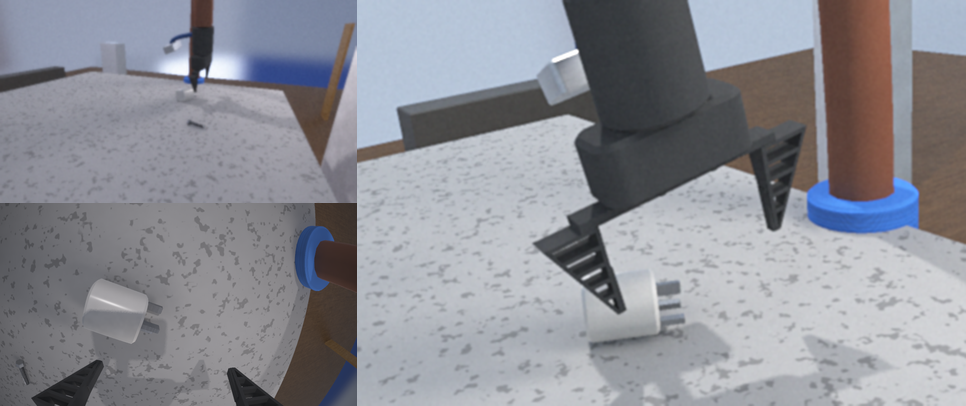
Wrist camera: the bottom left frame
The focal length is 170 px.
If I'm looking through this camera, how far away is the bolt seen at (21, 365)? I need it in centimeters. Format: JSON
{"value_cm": 14.0}
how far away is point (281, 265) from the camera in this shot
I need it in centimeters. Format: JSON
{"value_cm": 16.8}
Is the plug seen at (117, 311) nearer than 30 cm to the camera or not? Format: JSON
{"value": true}
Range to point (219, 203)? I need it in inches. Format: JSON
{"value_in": 5.2}
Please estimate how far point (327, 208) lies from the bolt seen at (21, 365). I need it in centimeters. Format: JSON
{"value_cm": 228.4}
